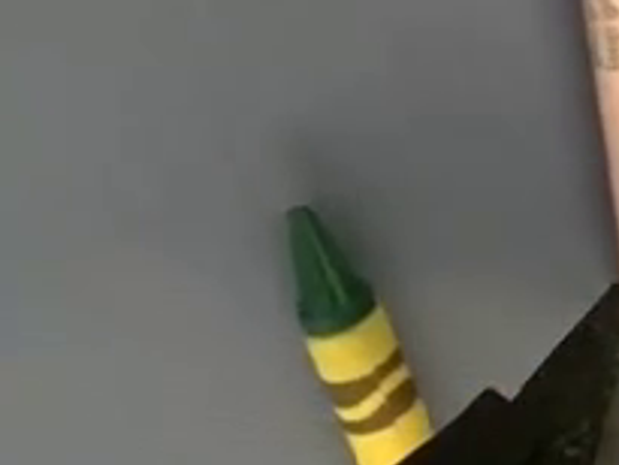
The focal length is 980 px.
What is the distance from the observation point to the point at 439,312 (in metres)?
0.11

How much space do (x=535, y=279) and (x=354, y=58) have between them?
0.03 metres

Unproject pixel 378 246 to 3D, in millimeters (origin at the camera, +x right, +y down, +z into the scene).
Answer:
(8, 1, 105)

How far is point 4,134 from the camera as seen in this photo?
0.329 feet

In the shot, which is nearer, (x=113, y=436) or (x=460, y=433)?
(x=460, y=433)

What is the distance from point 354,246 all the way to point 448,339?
0.59 inches

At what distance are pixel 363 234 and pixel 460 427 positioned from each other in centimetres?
3.9

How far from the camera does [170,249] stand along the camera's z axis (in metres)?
0.10

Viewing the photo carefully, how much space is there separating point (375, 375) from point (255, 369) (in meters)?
0.01

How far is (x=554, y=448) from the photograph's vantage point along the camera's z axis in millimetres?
63

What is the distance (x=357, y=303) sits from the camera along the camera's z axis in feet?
0.34

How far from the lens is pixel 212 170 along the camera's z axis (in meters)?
0.10

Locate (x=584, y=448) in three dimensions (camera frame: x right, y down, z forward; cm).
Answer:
(1.8, 1.4, 6.3)

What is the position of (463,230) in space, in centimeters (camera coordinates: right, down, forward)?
(1.7, 0.0, 10.5)

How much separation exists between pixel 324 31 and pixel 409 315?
1.25 inches

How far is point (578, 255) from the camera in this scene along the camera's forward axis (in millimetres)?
106

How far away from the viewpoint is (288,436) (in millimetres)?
111

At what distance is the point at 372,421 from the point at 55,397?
3.2 centimetres

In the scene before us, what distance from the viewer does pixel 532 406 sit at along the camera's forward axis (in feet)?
0.23

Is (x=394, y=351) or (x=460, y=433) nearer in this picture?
(x=460, y=433)
